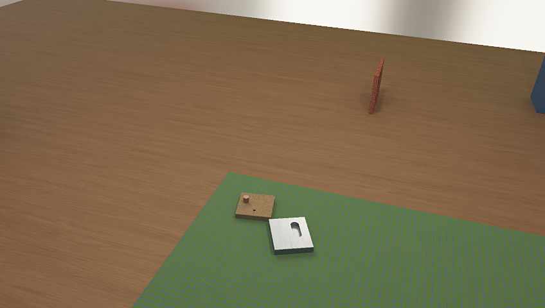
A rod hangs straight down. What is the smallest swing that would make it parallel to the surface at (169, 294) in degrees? Around 90°.
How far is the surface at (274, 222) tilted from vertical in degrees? Around 90°.
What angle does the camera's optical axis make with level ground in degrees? Around 32°.
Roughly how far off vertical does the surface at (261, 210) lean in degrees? Around 90°.
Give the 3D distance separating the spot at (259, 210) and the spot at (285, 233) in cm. Around 8cm.
